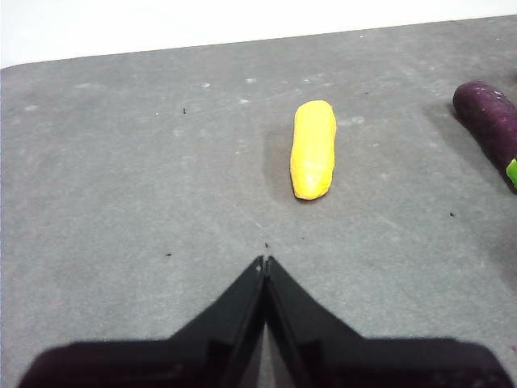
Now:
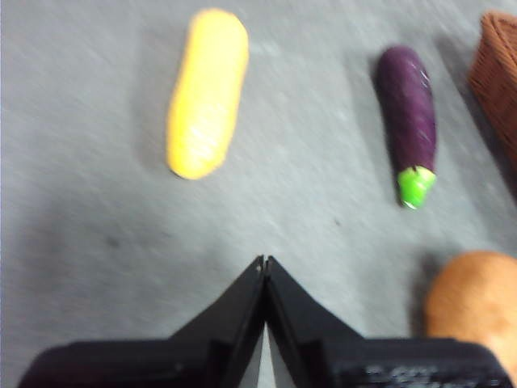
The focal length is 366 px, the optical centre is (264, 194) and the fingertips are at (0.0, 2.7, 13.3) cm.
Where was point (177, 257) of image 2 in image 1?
[314, 250]
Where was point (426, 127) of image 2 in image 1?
[511, 123]
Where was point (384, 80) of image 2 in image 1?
[463, 109]
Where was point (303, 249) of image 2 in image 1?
[423, 236]
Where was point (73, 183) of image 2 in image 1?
[235, 217]
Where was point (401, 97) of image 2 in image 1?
[481, 113]
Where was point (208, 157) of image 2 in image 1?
[319, 178]
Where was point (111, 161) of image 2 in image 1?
[257, 202]
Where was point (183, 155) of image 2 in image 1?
[301, 180]
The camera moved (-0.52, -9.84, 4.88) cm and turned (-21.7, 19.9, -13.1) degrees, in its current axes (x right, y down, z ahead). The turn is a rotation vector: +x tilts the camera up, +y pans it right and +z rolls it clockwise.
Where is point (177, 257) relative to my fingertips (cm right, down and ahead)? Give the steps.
Match in image 1: (314, 250)
Lens distortion: small
With the camera's turn undone = (314, 250) rotated by (21.7, -19.9, 13.1) degrees = (187, 104)
Parallax in y = 104 - 257 = -153 px
Pixels from centre = 104 - 194 = -90 px
Depth = (focal length * move down - pixels from centre * move ahead) / parallax = (366 * (-9.84) - (-90) * 4.88) / (-153) = (-3601.44 - (-439.2)) / (-153) = -3162.24 / (-153) = 20.7 cm
Right of the camera = (x - centre x) * depth / focal length = (177 - 264) * 20.7 / 366 = -4.9 cm
Down from the camera = (y - centre y) * depth / focal length = (257 - 194) * 20.7 / 366 = 3.6 cm
Offset = (right, down, depth) - fingertips = (-4.9, 3.6, 20.7) - (0.0, 2.7, 13.3) = (-4.9, 0.9, 7.4) cm
Between the fingers? no
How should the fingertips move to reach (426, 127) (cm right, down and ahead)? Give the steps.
Match in image 1: (511, 123)
Lens distortion: small
With the camera's turn undone = (511, 123) rotated by (21.7, -19.9, 13.1) degrees = (397, 32)
Parallax in y = 32 - 127 = -95 px
Pixels from centre = 32 - 194 = -162 px
Depth = (focal length * move down - pixels from centre * move ahead) / parallax = (366 * (-9.84) - (-162) * 4.88) / (-95) = (-3601.44 - (-790.56)) / (-95) = -2810.88 / (-95) = 29.6 cm
Right of the camera = (x - centre x) * depth / focal length = (426 - 264) * 29.6 / 366 = 13.1 cm
Down from the camera = (y - centre y) * depth / focal length = (127 - 194) * 29.6 / 366 = -5.4 cm
Offset = (right, down, depth) - fingertips = (13.1, -5.4, 29.6) - (0.0, 2.7, 13.3) = (13.1, -8.1, 16.3) cm
Between the fingers? no
